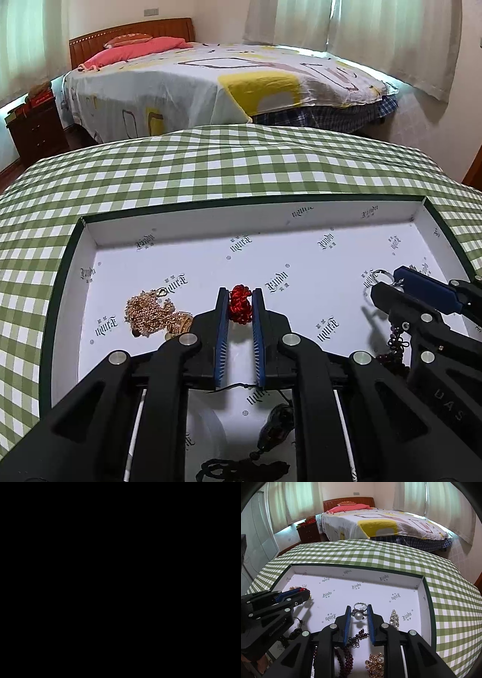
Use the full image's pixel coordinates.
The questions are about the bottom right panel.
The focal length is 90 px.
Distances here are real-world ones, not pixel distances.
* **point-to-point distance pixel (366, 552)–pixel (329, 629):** 8.9 in
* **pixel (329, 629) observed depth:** 2.7 in
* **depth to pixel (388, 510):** 61.1 in
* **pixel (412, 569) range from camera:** 8.2 in
